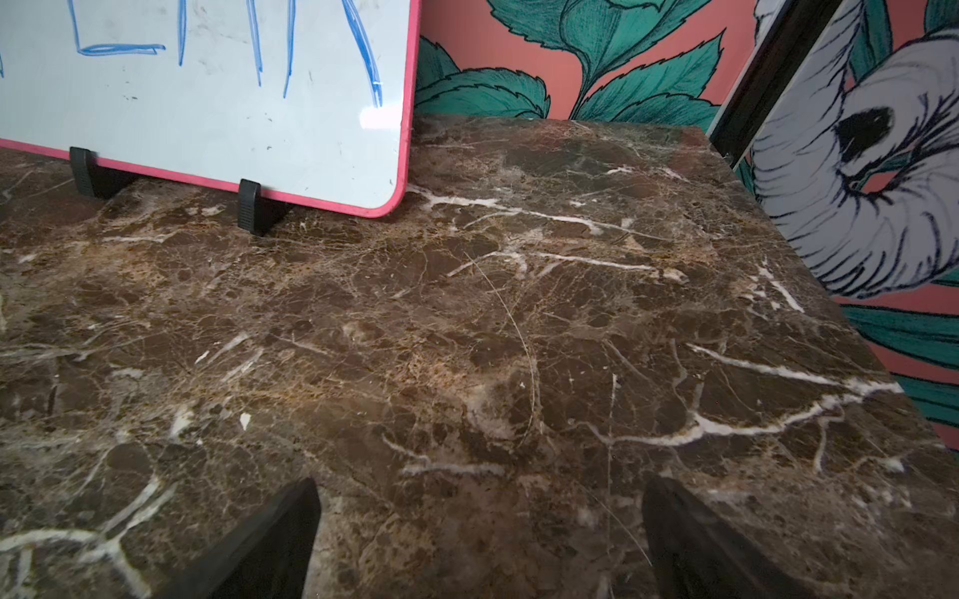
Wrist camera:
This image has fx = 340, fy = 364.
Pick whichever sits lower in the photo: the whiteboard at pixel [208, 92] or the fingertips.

In the photo, the fingertips appear lower than the whiteboard at pixel [208, 92].

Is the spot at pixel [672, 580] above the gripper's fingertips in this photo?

No.

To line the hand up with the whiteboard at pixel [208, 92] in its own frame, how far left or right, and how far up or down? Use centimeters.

Go 18.2 cm to the left and 10.8 cm up.

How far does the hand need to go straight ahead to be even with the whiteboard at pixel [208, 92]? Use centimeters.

About 19.9 cm.

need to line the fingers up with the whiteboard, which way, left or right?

The answer is left.

